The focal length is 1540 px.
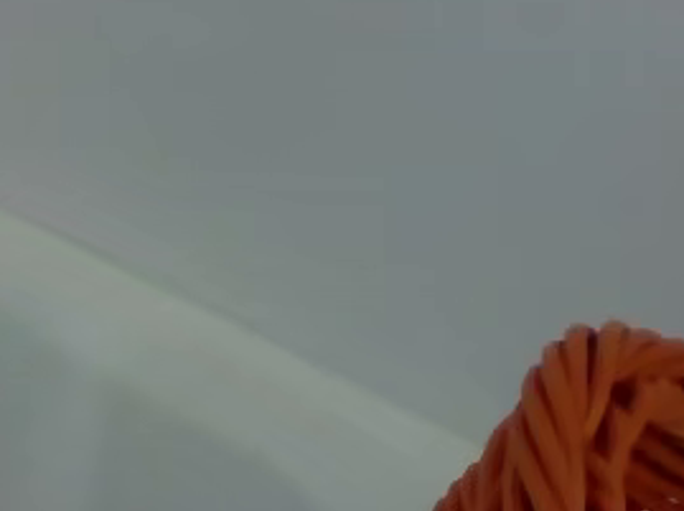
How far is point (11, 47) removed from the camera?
0.422 meters

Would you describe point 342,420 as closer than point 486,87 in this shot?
No

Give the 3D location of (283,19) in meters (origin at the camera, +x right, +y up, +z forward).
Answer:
(-0.016, 0.066, 0.437)

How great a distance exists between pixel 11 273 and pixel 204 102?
0.077 meters

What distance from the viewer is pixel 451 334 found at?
1.864 feet

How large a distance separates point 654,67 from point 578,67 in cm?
2.5

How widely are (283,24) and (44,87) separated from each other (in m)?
0.070

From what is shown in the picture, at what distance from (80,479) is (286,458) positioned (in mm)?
108

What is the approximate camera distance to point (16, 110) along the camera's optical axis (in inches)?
17.33

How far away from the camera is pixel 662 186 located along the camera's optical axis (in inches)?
20.91

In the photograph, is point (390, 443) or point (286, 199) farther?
point (390, 443)

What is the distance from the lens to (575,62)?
0.478 m

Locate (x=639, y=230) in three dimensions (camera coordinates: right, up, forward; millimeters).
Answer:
(100, 8, 546)

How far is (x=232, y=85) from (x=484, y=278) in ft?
0.452

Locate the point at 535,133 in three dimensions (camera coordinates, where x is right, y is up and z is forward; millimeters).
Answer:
(60, 38, 498)

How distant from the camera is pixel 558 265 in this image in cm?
55.1

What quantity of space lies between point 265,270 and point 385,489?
0.321 ft

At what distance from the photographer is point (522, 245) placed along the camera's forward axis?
0.539 meters

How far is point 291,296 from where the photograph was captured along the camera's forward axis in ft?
1.747

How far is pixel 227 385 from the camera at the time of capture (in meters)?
0.515
